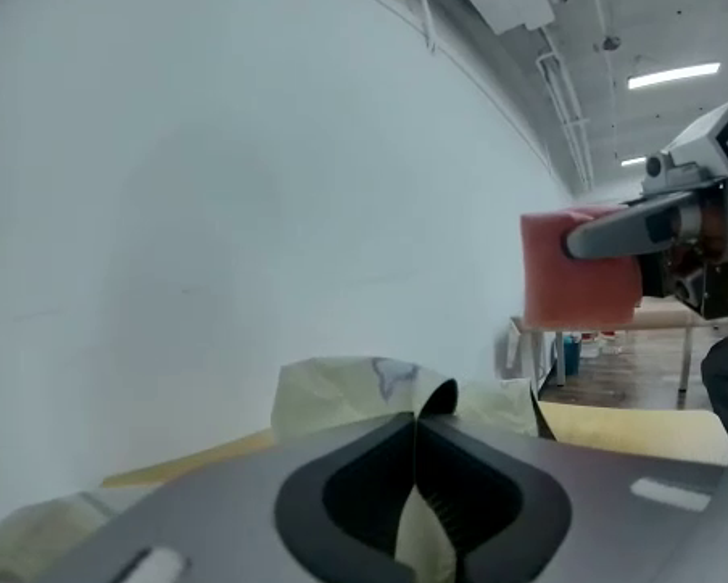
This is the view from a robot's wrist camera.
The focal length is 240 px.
[request] What depth would a depth sensor at the camera report for the spot at (293, 203)? Use cm.
[reply] 46.9 cm from the camera.
[request] Need depth of the spot at (448, 232) from the camera. Use cm.
[reply] The depth is 77.3 cm.
[request] How far does the camera sit from the spot at (488, 184)? Use cm.
[reply] Estimated at 103.4 cm.
[request] Quick sanity check: the spot at (493, 250) more than 240 cm out from the camera?
[reply] no
[request] Please determine how far apart the spot at (448, 232) and the spot at (395, 86) are. Use cm.
[reply] Approximately 54.4 cm.
[request] How far is the spot at (221, 245) from me, looking through this camera? Use cm.
[reply] That's 38.8 cm.
